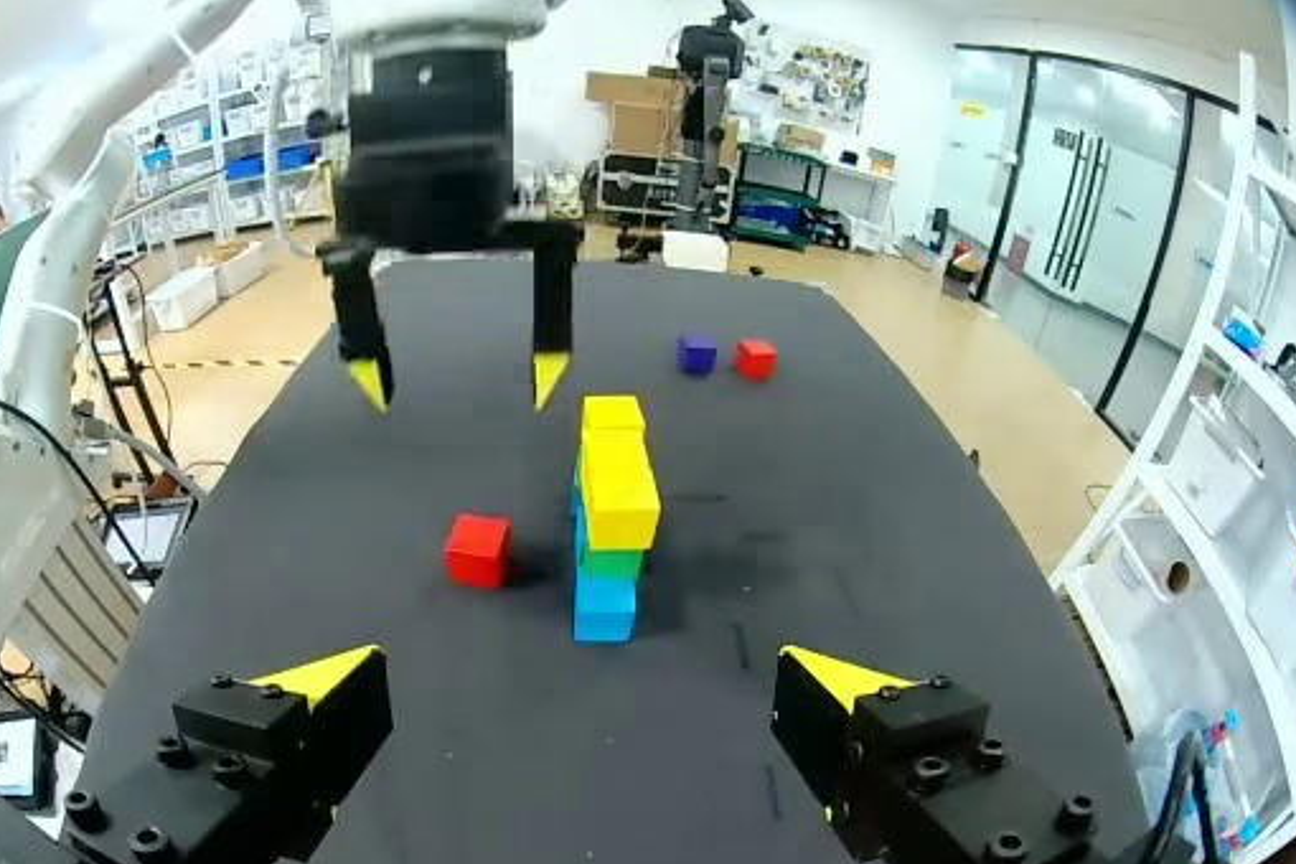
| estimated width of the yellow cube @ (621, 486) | 3.4 centimetres |
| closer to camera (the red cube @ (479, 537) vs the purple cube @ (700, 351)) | the red cube |
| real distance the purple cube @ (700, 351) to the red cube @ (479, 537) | 30.5 centimetres |
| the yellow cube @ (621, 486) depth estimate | 25.2 centimetres |
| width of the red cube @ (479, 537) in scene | 3.5 centimetres |
